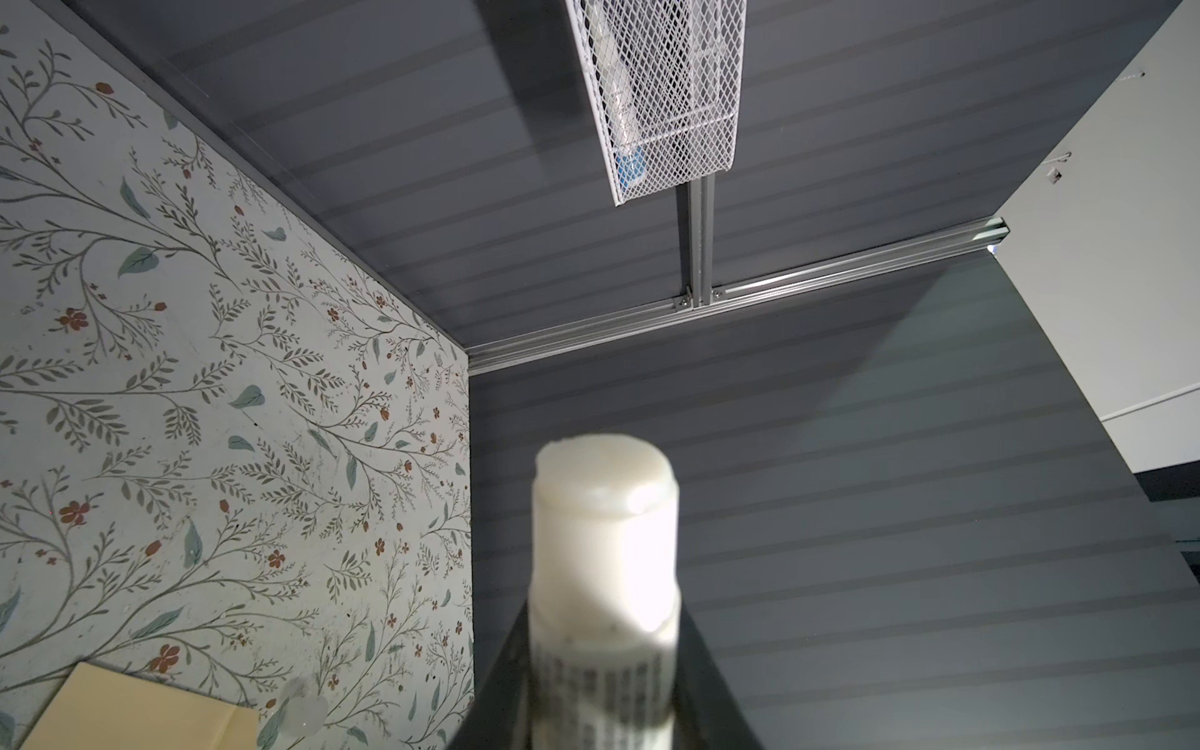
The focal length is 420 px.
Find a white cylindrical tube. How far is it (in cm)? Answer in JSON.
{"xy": [606, 490], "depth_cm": 6.3}
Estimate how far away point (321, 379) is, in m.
0.454
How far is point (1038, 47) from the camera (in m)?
0.440
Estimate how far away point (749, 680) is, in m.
0.567
